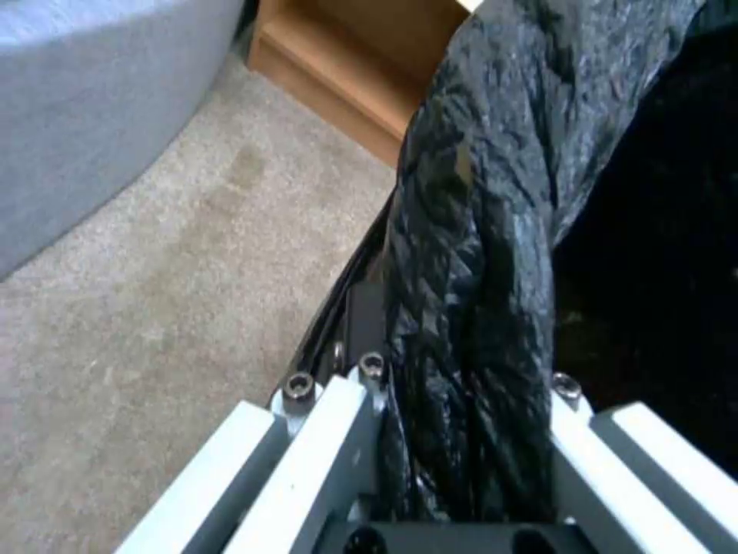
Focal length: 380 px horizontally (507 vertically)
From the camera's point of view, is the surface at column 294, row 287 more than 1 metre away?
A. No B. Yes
A
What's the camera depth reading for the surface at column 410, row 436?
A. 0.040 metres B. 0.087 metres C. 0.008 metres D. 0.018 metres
B
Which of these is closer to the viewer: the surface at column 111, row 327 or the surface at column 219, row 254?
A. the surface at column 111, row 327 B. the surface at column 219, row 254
A
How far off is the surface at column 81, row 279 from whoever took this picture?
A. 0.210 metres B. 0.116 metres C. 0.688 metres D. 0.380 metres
D
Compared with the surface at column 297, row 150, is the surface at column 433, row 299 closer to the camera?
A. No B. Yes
B
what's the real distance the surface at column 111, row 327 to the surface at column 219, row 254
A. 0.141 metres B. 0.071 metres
A
